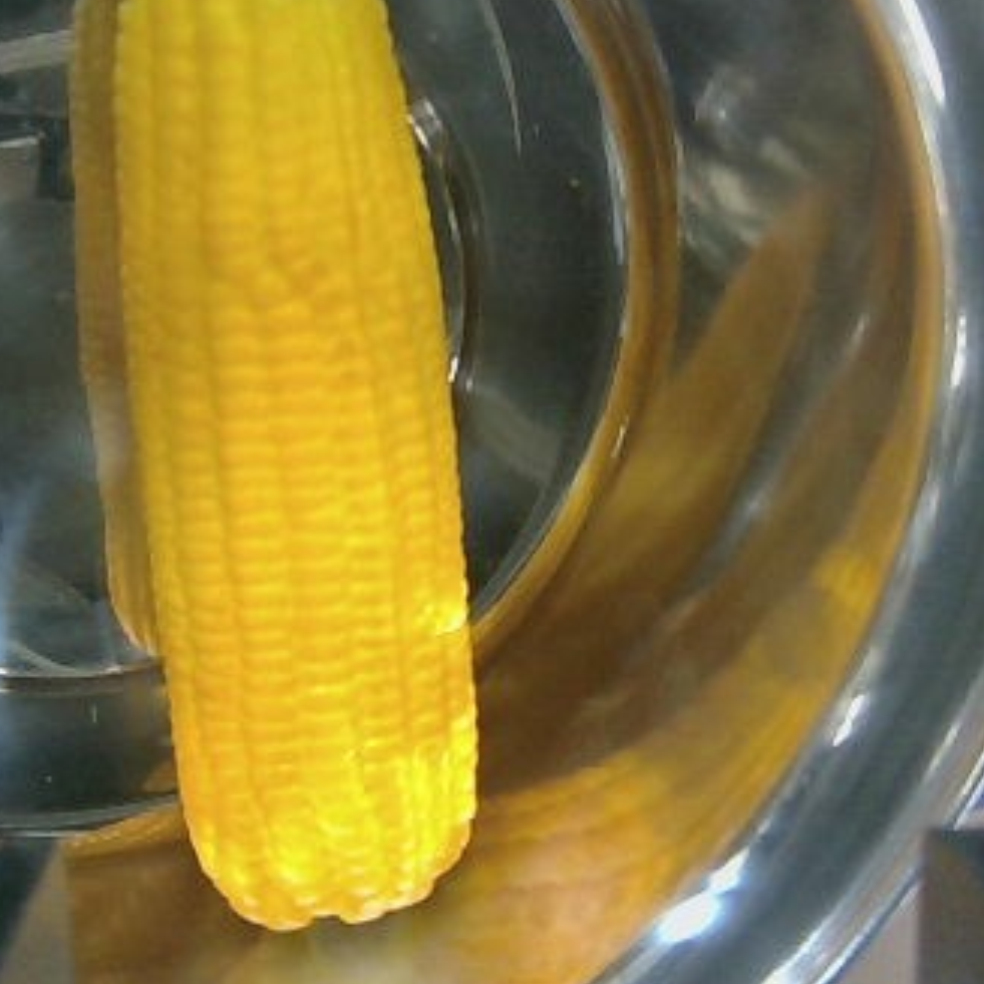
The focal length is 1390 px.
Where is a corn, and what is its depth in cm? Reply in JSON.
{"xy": [287, 368], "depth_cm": 19.2}
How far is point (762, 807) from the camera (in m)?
0.214
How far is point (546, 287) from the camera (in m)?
0.245
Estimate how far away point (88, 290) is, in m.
0.215
